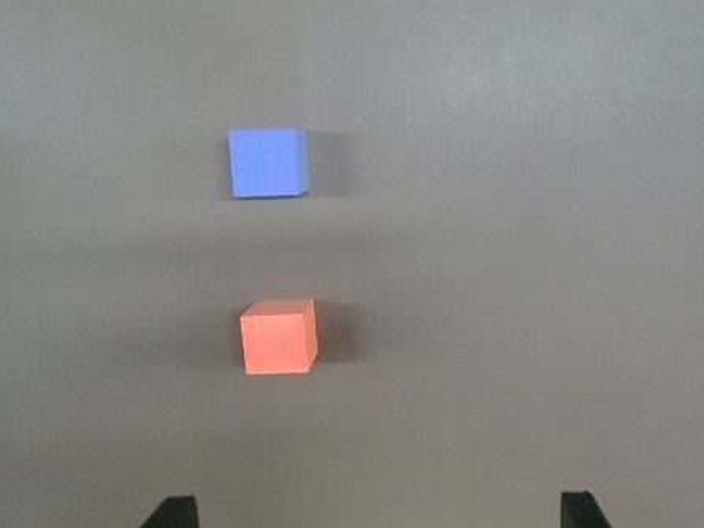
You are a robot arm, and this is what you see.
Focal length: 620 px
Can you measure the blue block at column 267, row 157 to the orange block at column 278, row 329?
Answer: Measured in 3D, the distance from the blue block at column 267, row 157 to the orange block at column 278, row 329 is 0.162 meters.
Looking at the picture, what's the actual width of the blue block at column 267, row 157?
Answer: The true width of the blue block at column 267, row 157 is 0.067 meters.
